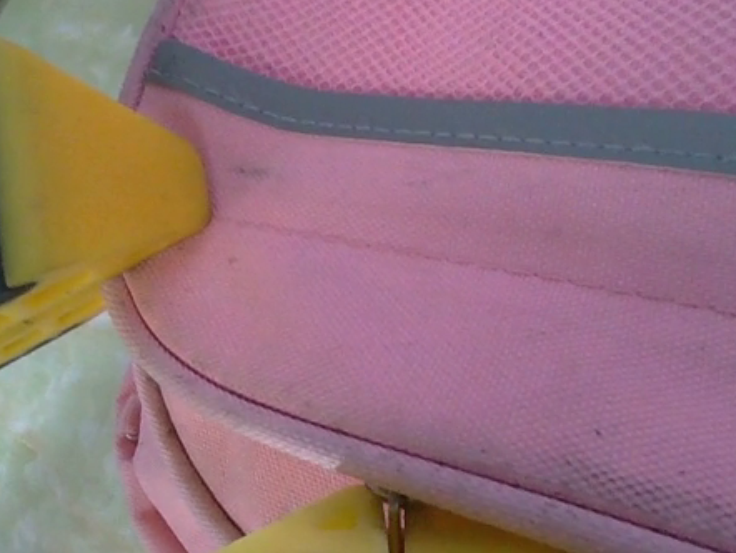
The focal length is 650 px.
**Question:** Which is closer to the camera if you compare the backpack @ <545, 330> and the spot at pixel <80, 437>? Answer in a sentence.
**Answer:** Checking the backpack @ <545, 330> against the spot at pixel <80, 437>, the one with less depth is the backpack @ <545, 330>.

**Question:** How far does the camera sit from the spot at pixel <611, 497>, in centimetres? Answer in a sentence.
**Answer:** The range from the camera to the spot at pixel <611, 497> is 7.0 centimetres.

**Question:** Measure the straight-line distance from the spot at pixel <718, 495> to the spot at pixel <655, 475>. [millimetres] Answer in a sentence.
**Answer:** The Euclidean distance from the spot at pixel <718, 495> to the spot at pixel <655, 475> measures 6 millimetres.

